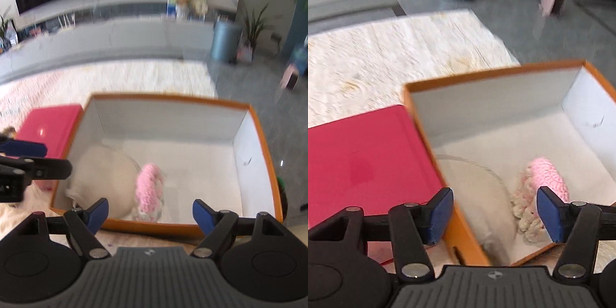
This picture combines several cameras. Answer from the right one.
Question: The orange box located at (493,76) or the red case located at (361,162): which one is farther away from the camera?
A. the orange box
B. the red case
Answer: A

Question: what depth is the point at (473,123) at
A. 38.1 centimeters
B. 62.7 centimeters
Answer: A

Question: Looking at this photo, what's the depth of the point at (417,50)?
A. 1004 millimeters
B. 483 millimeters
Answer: B

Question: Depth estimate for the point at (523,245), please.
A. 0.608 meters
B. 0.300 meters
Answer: B

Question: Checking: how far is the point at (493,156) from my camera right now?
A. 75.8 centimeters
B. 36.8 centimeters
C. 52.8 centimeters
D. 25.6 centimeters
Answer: B

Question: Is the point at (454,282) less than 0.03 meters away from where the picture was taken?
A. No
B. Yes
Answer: A

